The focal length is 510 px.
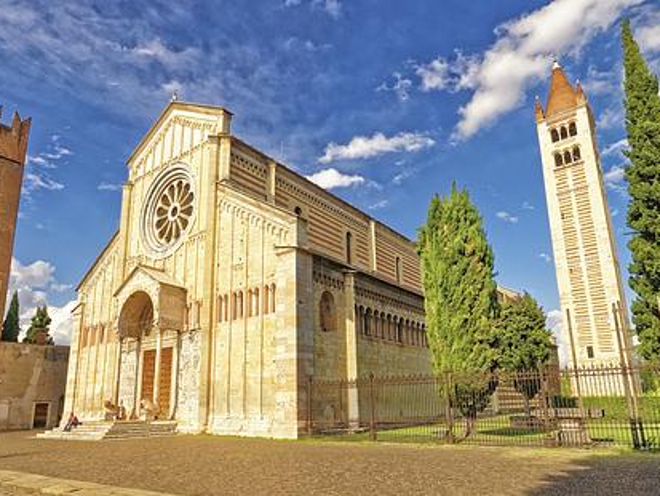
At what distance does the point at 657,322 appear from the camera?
1469cm

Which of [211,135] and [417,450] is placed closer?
[417,450]

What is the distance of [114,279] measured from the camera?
90.5 ft

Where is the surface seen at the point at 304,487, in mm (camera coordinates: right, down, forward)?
(-436, 4060, 8684)

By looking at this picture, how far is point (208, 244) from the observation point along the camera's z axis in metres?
22.6

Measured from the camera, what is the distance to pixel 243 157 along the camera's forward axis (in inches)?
985

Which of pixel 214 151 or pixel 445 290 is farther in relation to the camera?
pixel 214 151

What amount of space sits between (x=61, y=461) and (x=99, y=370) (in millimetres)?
14022

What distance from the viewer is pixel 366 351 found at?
909 inches

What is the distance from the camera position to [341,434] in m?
19.0

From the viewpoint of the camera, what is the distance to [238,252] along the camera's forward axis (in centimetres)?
2186

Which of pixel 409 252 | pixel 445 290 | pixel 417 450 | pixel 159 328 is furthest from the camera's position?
pixel 409 252

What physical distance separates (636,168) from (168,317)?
18417 mm

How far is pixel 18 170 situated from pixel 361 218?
23006 mm

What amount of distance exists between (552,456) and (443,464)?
2.77 meters

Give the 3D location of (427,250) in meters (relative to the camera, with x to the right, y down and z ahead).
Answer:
(3.71, 0.09, 19.48)

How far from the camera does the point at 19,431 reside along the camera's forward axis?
29.3 m

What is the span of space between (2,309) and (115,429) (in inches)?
652

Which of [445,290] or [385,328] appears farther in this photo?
[385,328]

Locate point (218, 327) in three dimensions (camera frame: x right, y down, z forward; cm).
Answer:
(-473, 335, 2159)

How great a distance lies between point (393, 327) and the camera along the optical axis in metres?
25.6

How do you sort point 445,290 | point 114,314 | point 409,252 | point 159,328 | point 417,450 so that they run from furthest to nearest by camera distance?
point 409,252 → point 114,314 → point 159,328 → point 445,290 → point 417,450

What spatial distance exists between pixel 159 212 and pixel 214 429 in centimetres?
1212
